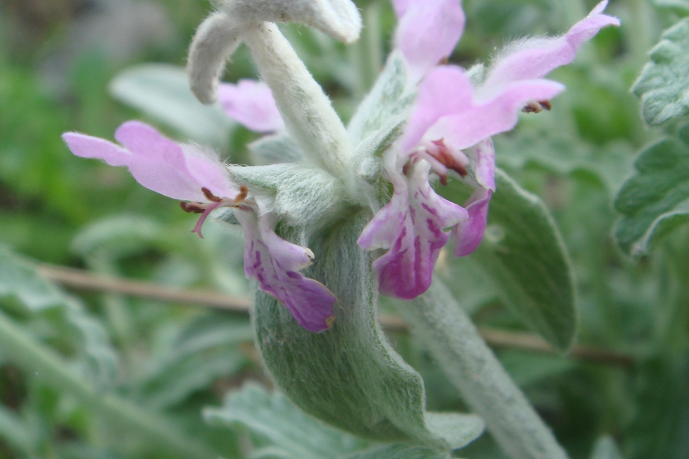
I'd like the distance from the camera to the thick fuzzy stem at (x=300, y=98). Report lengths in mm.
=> 75 mm.
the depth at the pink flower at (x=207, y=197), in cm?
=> The camera is 7.0 cm from the pink flower at (x=207, y=197).
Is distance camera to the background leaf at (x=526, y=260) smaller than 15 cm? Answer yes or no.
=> Yes
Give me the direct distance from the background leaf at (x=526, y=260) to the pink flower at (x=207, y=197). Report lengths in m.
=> Around 0.032 m, point to point.
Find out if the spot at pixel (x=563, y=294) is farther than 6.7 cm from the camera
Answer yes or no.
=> Yes
